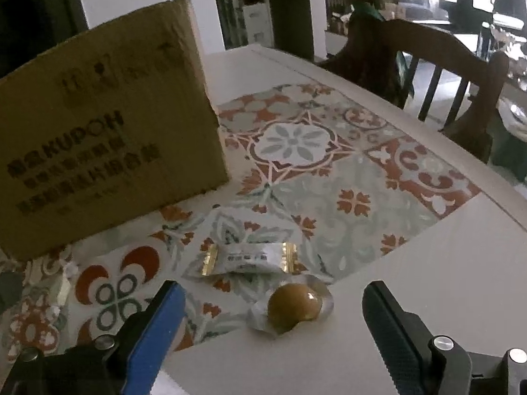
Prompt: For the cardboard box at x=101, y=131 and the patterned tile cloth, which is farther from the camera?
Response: The patterned tile cloth

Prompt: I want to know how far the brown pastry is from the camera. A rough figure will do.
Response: 0.14 m

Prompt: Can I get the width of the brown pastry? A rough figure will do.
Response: 0.03 m

